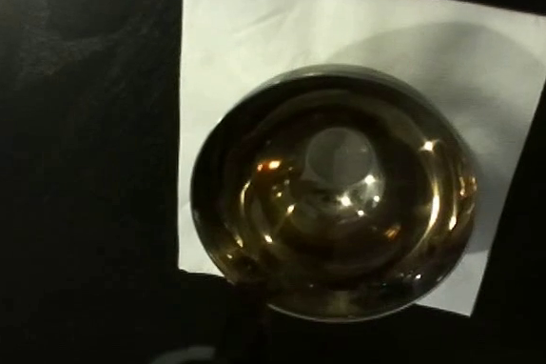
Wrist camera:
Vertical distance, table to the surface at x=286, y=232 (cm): 4.5
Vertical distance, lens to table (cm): 31.5
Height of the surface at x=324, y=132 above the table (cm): 2.4
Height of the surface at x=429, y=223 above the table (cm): 4.9
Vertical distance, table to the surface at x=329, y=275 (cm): 5.7
